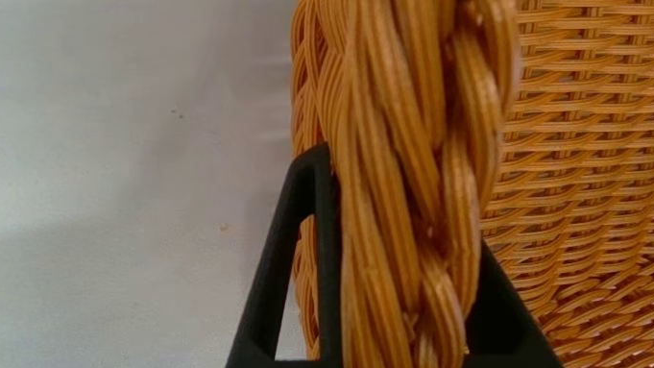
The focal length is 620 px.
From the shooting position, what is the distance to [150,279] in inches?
6.19

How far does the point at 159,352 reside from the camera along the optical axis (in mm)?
165

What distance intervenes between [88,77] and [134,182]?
0.027m

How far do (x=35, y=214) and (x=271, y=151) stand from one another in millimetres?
59

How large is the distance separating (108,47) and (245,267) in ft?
0.224

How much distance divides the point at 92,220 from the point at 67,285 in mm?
17

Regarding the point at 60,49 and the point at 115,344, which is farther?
the point at 115,344

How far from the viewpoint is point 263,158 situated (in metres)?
0.162

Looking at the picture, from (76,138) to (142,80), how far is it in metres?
0.020

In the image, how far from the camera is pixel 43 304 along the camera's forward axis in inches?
5.72

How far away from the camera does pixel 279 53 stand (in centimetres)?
15.5

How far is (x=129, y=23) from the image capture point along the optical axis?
5.34 inches

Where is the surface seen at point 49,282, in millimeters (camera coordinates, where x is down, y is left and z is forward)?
(23, 65, 144)

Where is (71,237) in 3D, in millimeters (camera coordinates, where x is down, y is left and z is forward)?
(13, 60, 144)

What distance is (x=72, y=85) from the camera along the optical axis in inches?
5.27

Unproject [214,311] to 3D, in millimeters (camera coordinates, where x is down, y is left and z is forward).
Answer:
(35, 31, 169)

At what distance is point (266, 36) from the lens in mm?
152

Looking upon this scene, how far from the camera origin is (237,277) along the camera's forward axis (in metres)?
0.170

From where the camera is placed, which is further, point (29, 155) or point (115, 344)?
point (115, 344)
